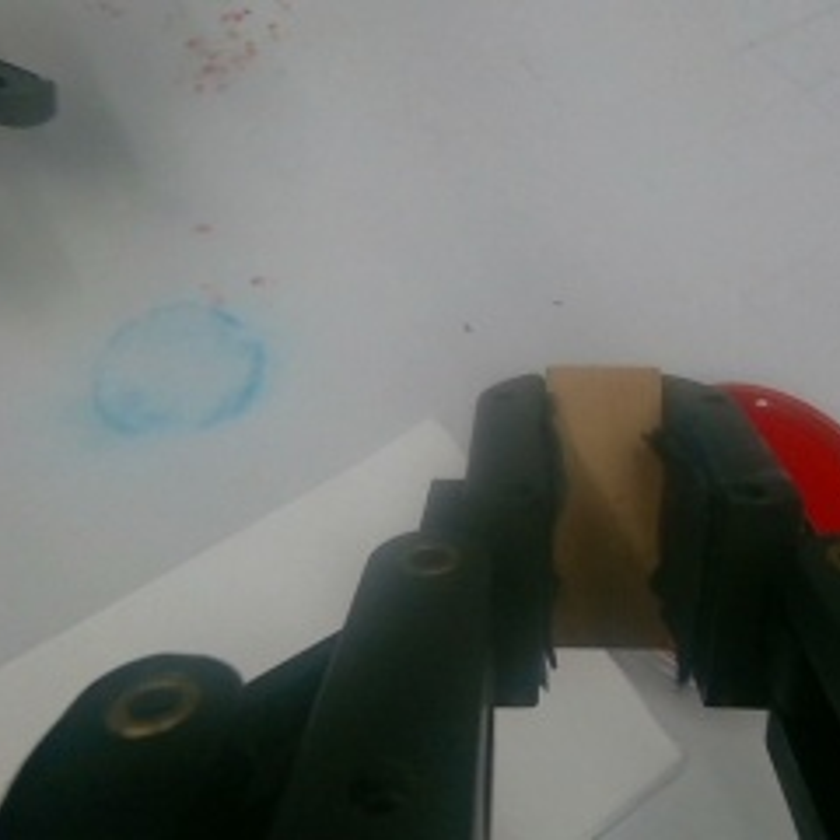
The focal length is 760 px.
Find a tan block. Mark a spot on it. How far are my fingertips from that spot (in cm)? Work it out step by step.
Where the fingertips would meet: pixel (597, 464), depth ≈ 11.2 cm
Tan block: pixel (603, 502), depth ≈ 9.6 cm
Forward = object depth - fingertip depth = 9.6 - 11.2 = -1.6 cm
Right of the fingertips ≈ -0.1 cm
Down from the fingertips ≈ 0.4 cm
Straight-line distance = sqrt(forward^2 + right^2 + down^2) = sqrt((-1.6)^2 + (-0.1)^2 + 0.4^2) = 1.7 cm
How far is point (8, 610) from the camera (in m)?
0.186
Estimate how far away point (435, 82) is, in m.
0.278
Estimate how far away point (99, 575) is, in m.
0.191
